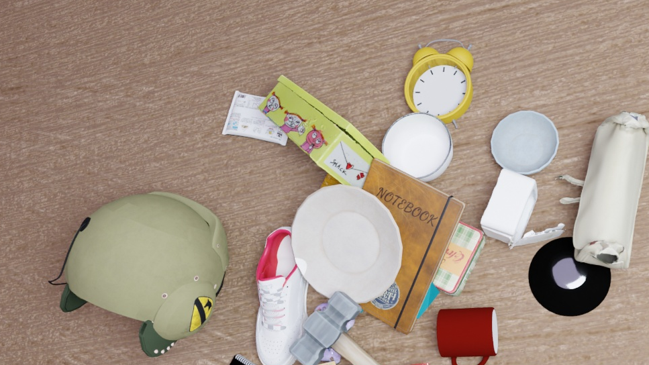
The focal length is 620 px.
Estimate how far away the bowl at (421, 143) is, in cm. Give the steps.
Edge pixels: (381, 147), (453, 147)
Real size ≈ 11.9 cm
Size in the image = 453 - 381 = 72 px
Distance from the camera = focal length * real size / size in the image = 620 * 11.9 / 72 = 102.5 cm
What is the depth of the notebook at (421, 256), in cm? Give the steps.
Edge pixels: (421, 180), (364, 311)
Real size ≈ 22.2 cm
Size in the image = sqrt((421 - 364)^2 + (311 - 180)^2) = 143 px
Distance from the camera = focal length * real size / size in the image = 620 * 22.2 / 143 = 96.3 cm
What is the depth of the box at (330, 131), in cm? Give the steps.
Edge pixels: (272, 89), (366, 177)
Real size ≈ 21.0 cm
Size in the image = sqrt((366 - 272)^2 + (177 - 89)^2) = 129 px
Distance from the camera = focal length * real size / size in the image = 620 * 21.0 / 129 = 100.9 cm
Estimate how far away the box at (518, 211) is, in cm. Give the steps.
Edge pixels: (489, 199), (564, 230)
Real size ≈ 12.2 cm
Size in the image = sqrt((564 - 489)^2 + (230 - 199)^2) = 81 px
Distance from the camera = focal length * real size / size in the image = 620 * 12.2 / 81 = 93.4 cm
